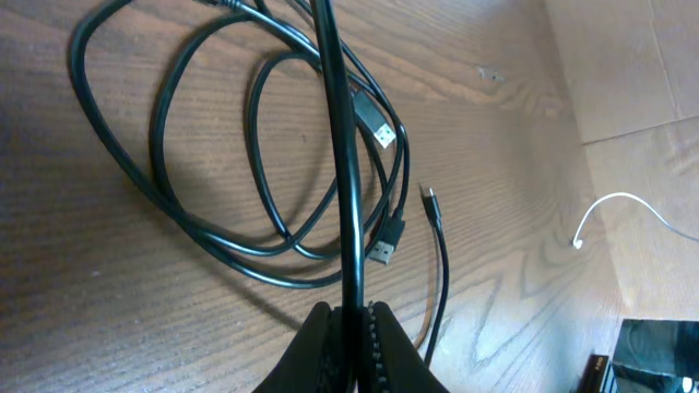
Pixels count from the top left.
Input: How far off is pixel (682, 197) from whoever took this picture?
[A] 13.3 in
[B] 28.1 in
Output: [B] 28.1 in
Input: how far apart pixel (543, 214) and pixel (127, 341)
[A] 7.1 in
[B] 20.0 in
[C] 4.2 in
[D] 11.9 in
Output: [B] 20.0 in
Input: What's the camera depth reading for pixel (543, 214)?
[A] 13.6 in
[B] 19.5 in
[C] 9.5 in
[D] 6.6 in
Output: [B] 19.5 in
